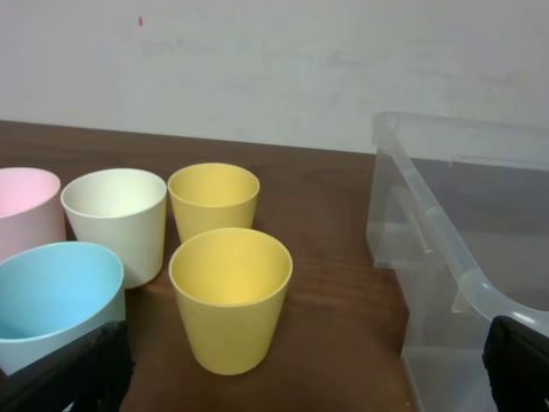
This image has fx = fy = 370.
> Would the yellow cup at pixel (231, 264) have to shift right in the image to move horizontally toward the pale white cup at pixel (113, 199)?
[A] yes
[B] no
B
> Using top-left origin pixel coordinates, which of the yellow cup at pixel (231, 264) or the pale white cup at pixel (113, 199) has the maximum vertical coordinate?
[A] the pale white cup
[B] the yellow cup
B
> Would a gripper nudging the container at pixel (516, 221) straight to the image's closest side edge push it right or left?
[A] right
[B] left
A
> Which way should the camera pan to bring the blue bowl at pixel (48, 295) to the centre of the view, left or right?
[A] right
[B] left
B
> To close the gap between the pale white cup at pixel (113, 199) and the yellow cup at pixel (231, 264) by moving only the pale white cup at pixel (113, 199), which way should the arm slide it in the image, right or left?
[A] left
[B] right
B
> In a horizontally flipped, selfie-style version of this photo, is the container at pixel (516, 221) on the left or right?
[A] left
[B] right
A
